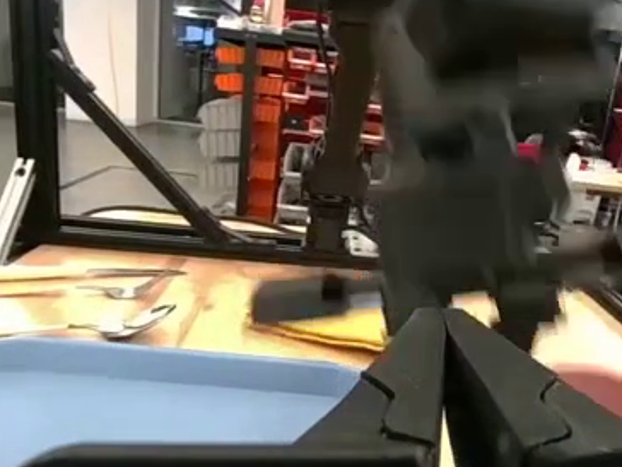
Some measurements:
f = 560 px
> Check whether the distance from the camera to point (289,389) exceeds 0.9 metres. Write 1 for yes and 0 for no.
0
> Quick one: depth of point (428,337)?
0.09 metres
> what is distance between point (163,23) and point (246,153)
2.89 metres
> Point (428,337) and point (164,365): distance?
0.39 metres
